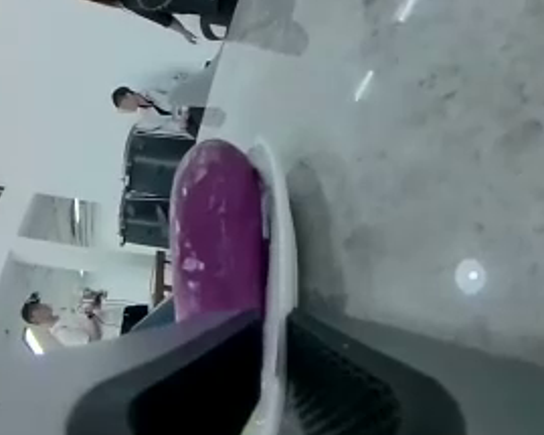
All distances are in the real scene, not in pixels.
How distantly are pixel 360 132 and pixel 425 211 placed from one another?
0.045 m

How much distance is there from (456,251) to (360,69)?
0.084 m

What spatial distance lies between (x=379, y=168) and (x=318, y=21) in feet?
0.361

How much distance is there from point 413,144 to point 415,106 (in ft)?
0.042

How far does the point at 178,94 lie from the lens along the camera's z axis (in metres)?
1.201

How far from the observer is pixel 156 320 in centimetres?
72.9

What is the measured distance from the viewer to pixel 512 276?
0.193ft

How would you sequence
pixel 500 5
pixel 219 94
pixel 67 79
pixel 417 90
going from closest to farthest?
pixel 500 5, pixel 417 90, pixel 219 94, pixel 67 79

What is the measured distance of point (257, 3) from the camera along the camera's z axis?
0.287 m

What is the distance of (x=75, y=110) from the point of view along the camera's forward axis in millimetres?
2715

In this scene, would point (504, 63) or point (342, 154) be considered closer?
point (504, 63)

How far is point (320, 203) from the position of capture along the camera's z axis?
0.137 m

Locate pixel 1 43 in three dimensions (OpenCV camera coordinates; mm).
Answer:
(-2602, -1534, 2028)

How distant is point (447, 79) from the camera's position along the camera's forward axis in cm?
7.6

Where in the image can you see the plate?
[278,243]

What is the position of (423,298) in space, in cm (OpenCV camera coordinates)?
(4.3, 2.4, 8.2)

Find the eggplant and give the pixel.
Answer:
(211, 223)

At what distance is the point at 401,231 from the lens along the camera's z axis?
9.3 centimetres

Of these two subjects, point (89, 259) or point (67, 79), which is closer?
point (67, 79)
